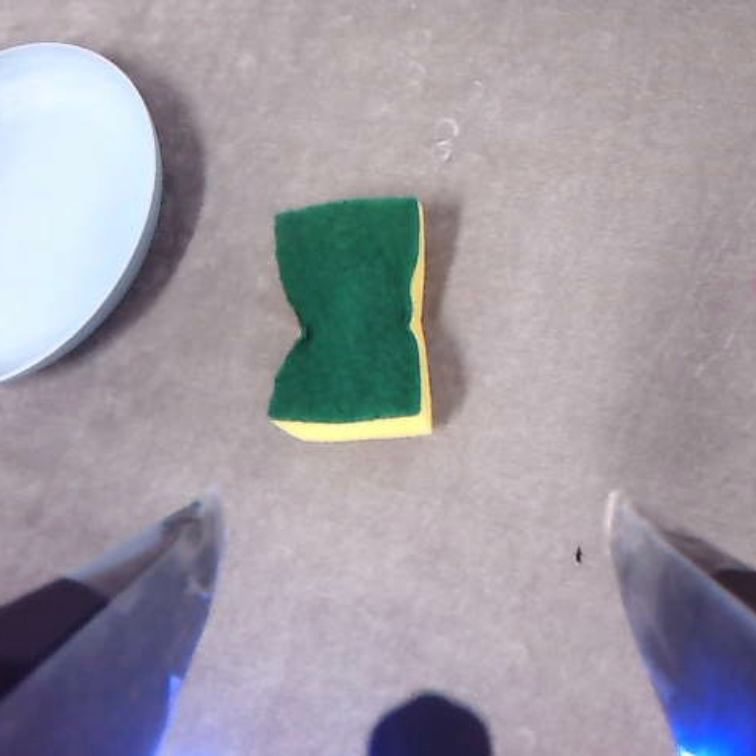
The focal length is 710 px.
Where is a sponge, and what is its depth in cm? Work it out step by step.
Pixel: (352, 381)
Opposite edges: (341, 202), (351, 440)
Span in pixels = √((351 - 341)² + (440 - 202)²) = 238 px
True span ≈ 10.2 cm
Depth = focal length · true span / span in pixels = 710 · 10.2 / 238 = 30.4 cm
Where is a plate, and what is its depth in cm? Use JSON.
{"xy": [33, 169], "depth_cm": 40.0}
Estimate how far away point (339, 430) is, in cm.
29.6
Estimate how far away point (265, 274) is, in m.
0.352
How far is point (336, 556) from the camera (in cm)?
30.7
